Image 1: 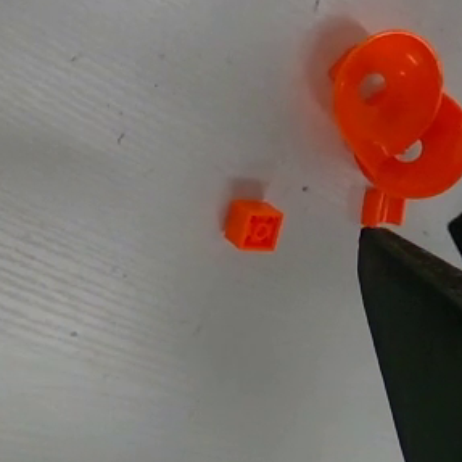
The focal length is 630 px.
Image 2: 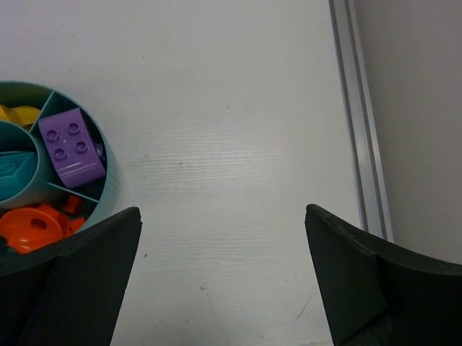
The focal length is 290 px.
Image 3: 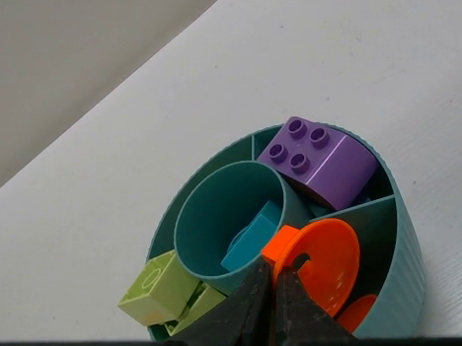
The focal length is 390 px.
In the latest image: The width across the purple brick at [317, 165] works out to 3 centimetres.
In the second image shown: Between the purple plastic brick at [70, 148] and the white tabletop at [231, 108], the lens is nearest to the purple plastic brick.
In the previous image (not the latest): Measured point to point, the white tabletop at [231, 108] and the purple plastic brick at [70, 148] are 21 centimetres apart.
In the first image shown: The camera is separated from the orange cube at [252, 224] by 24 centimetres.
